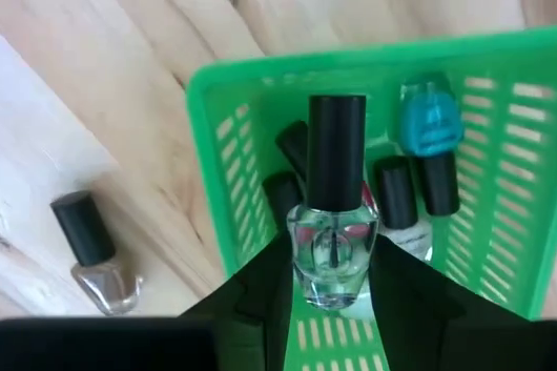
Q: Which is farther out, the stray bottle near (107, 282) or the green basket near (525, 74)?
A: The stray bottle.
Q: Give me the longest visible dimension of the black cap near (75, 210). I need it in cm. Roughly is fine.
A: Approx. 3 centimetres.
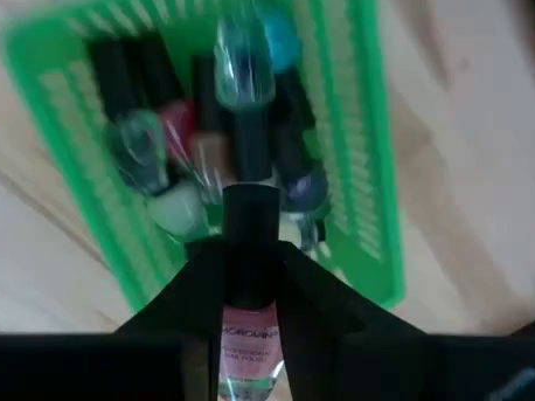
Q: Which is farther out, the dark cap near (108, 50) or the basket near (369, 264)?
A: The basket.
